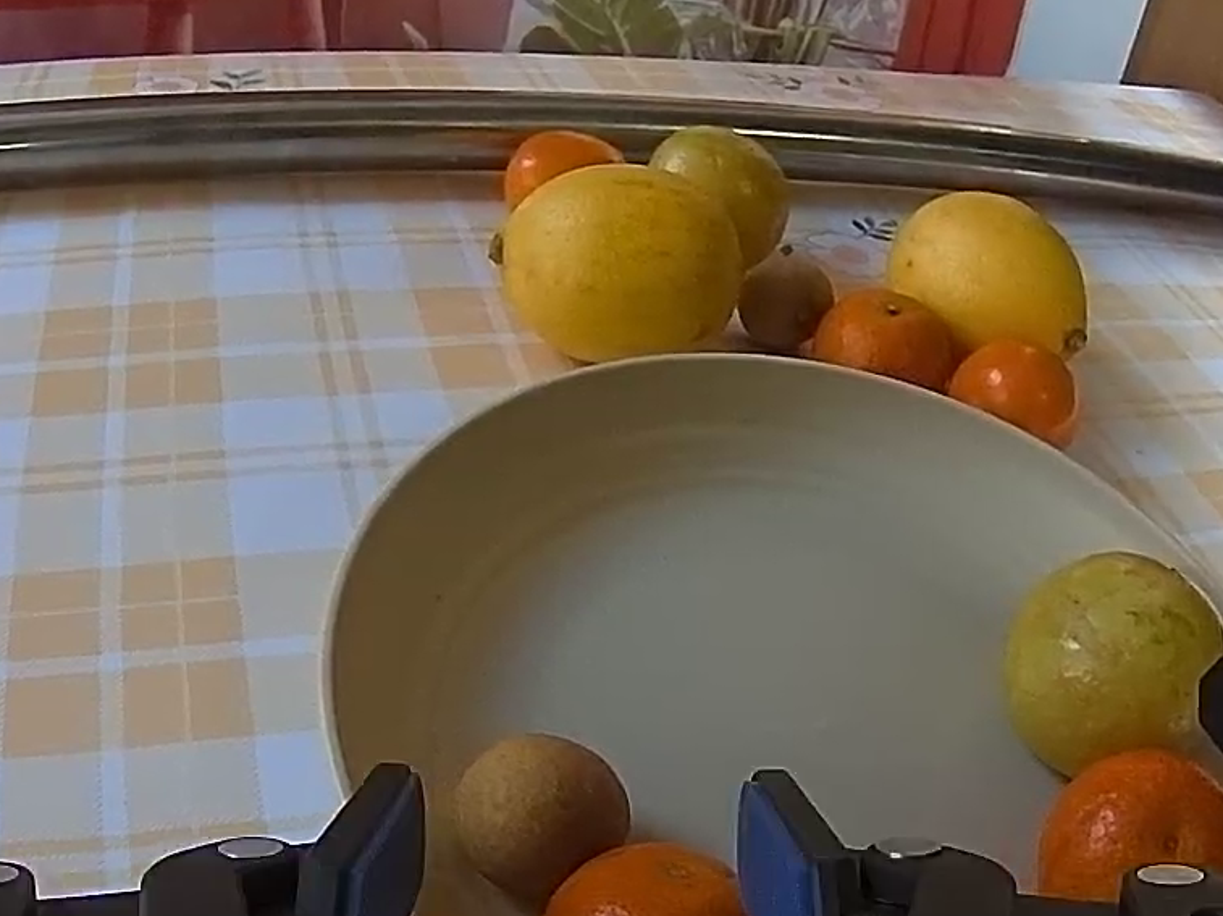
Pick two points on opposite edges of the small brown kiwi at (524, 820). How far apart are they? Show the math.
Real size ≈ 2.8 cm
Edge pixels: (467, 867), (603, 757)
Size in the image = √((603 − 467)² + (867 − 757)²) = 175 px
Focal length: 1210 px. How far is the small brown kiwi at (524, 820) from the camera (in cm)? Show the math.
Distance = focal length × real size ÷ size in the image = 1210 × 2.8 ÷ 175 = 19.4 cm
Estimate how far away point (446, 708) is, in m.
0.22
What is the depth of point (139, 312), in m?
0.32
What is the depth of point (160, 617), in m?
0.24
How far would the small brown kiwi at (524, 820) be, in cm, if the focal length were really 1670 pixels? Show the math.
Distance = focal length × real size ÷ size in the image = 1670 × 2.8 ÷ 175 = 26.7 cm
